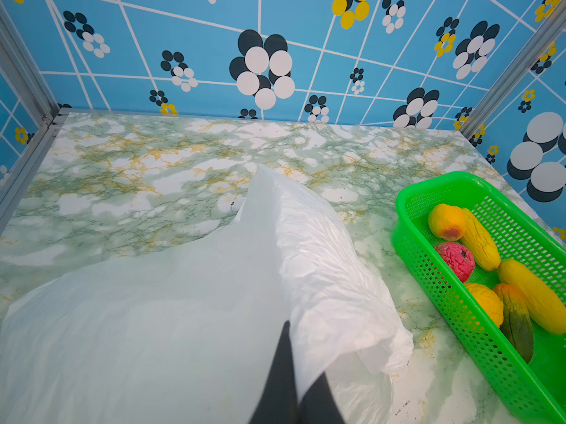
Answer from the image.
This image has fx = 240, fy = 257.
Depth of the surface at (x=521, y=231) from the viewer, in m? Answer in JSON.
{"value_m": 0.428}
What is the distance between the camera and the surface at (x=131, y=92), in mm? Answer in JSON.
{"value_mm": 539}
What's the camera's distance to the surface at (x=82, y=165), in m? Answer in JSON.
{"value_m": 0.442}
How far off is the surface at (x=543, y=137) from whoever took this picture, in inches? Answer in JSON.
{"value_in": 24.0}
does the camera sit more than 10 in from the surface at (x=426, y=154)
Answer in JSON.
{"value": true}
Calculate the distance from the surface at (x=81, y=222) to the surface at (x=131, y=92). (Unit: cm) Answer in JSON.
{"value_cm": 31.2}
